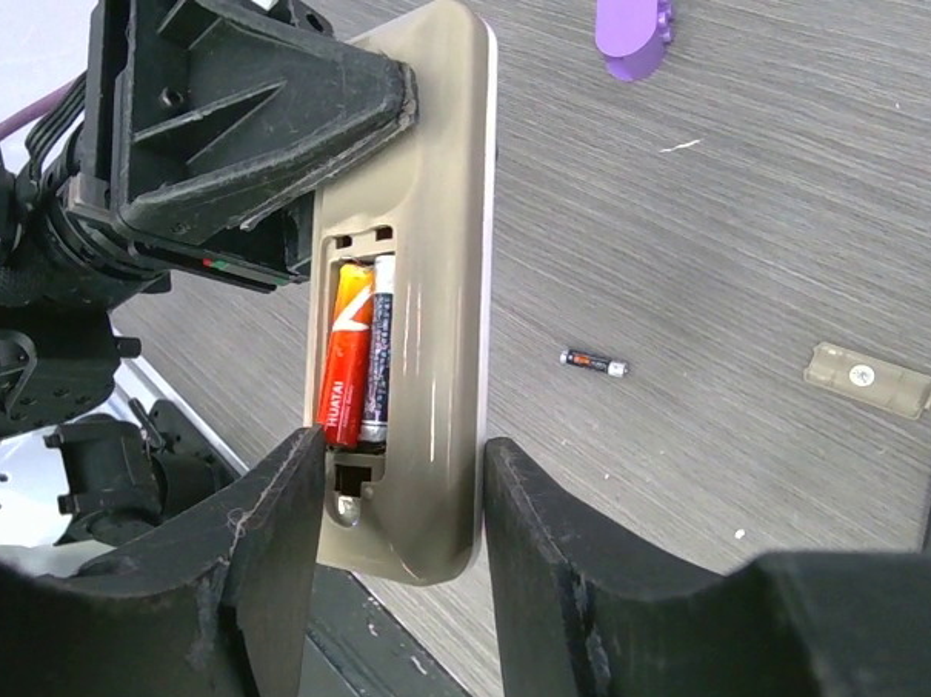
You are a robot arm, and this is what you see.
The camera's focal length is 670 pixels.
Query: Camera view: the orange-red battery left or right of the gripper? Answer in JSON.
Result: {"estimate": "left"}
Query: How far forward of the tool tip is the orange-red battery, along the tool axis in mm? Answer in JSON.
Result: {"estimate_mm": 22}
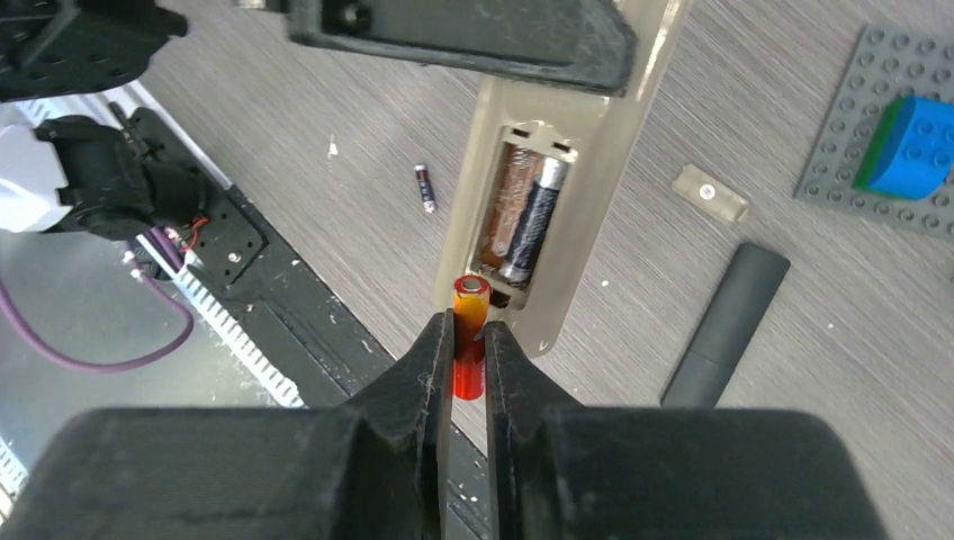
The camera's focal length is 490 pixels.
Query: Camera view: the grey studded baseplate left or right of the gripper? Answer in JSON.
Result: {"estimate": "right"}
Query: How far forward of the tool tip is the blue brick, along the tool axis in mm? Answer in JSON.
Result: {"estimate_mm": 171}
